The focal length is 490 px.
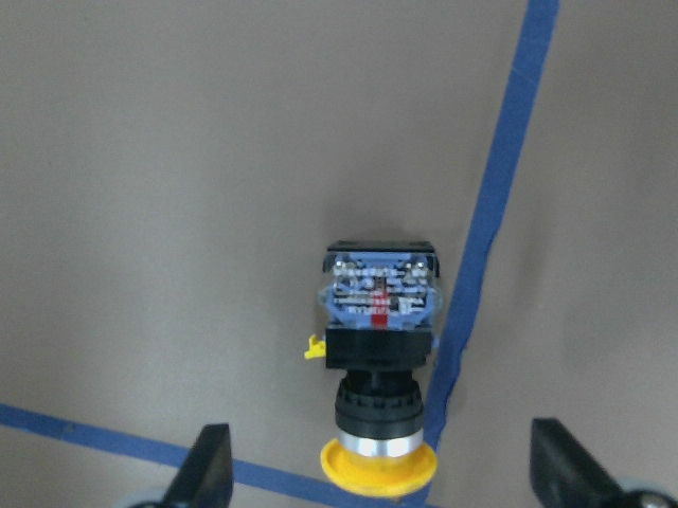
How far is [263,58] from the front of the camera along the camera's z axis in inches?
6.43

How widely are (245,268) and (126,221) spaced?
0.153 feet

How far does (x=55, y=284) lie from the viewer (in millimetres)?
186

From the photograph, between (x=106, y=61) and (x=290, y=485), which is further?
(x=290, y=485)

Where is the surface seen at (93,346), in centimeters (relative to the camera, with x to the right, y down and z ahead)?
(-9.5, 3.5, 18.9)

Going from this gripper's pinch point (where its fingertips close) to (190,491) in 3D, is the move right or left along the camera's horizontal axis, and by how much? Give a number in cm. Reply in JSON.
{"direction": "left", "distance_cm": 4.6}

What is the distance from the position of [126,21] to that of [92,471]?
6.82 inches

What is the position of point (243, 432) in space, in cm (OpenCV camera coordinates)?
(-3.7, 6.8, 19.0)

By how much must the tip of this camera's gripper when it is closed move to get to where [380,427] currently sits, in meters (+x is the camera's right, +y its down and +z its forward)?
(0.000, -0.005, -0.010)

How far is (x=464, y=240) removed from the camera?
0.168 m

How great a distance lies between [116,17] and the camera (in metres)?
0.166

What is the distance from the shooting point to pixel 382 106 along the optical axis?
0.162m

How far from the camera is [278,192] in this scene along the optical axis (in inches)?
6.73

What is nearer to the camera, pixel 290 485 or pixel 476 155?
pixel 476 155

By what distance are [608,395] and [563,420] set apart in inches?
0.71

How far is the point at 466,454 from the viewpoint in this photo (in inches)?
7.18

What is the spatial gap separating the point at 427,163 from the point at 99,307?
0.132 m

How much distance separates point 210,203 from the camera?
174 mm

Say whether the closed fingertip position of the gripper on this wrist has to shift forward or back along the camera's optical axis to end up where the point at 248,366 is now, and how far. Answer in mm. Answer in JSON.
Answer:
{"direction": "forward", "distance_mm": 24}

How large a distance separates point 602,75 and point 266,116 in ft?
0.355

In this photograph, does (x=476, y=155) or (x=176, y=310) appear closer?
(x=476, y=155)

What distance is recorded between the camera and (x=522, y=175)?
16.2 cm

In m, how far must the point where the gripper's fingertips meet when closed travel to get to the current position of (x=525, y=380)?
0.057

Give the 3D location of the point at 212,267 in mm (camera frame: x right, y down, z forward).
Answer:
(-46, 4, 179)
